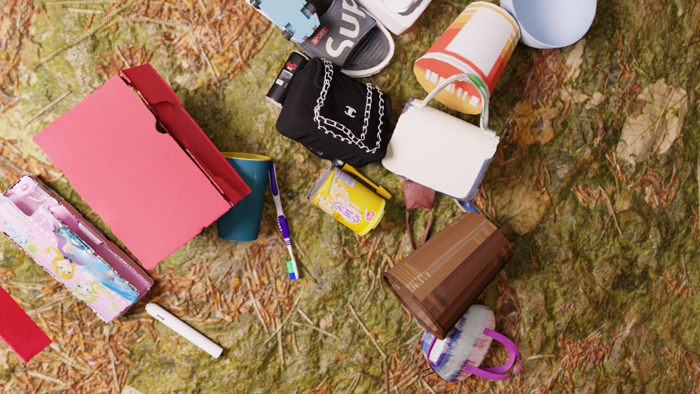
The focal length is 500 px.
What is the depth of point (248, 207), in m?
0.689
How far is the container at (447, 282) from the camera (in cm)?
77.5
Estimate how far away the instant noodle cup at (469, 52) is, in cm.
74.9
